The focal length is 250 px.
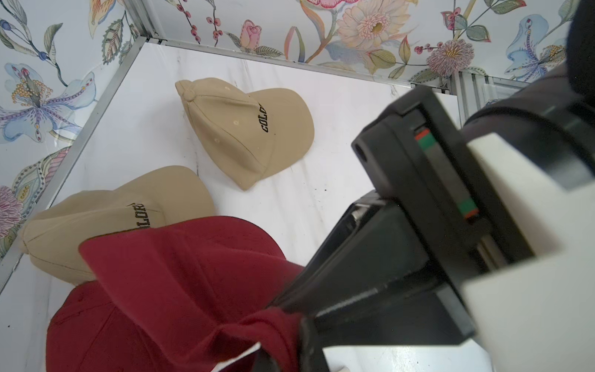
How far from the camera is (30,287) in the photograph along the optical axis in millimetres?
347

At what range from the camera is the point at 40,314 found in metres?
0.34

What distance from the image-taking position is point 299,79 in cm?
55.0

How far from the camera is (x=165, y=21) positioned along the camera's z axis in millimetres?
600

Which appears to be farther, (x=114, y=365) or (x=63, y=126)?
(x=63, y=126)

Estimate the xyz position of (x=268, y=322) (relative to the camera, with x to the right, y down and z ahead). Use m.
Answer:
(-0.010, 0.042, 0.080)

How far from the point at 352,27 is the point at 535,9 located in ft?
1.08

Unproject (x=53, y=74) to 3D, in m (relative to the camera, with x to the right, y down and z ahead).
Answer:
(-0.430, -0.183, 0.434)

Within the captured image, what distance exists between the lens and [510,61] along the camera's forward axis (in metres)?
0.56

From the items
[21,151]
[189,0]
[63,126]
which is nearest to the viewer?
[21,151]

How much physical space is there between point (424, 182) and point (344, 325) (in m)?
0.06

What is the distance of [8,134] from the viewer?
14.90 inches

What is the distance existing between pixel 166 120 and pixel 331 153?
1.066 ft

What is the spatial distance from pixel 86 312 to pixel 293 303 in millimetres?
284

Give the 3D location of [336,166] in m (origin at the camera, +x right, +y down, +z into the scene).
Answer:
(0.072, -0.034, 0.466)

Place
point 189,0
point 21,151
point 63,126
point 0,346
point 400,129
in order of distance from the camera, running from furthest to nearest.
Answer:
1. point 189,0
2. point 63,126
3. point 21,151
4. point 0,346
5. point 400,129

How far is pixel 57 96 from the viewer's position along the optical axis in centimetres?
44.5

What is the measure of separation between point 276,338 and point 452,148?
81 mm

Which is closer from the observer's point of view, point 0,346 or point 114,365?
point 114,365

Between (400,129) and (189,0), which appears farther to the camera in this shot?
(189,0)

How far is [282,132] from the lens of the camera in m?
0.46

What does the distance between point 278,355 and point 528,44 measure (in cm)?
72.6

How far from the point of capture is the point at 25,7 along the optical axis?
1.237 feet
